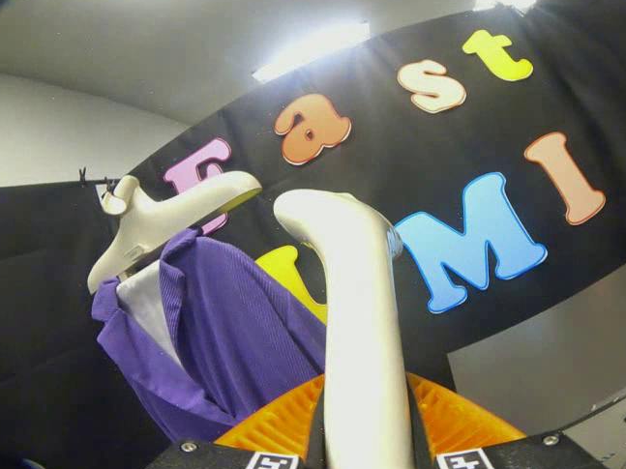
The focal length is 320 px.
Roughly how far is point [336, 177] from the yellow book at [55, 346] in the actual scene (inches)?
not in the image

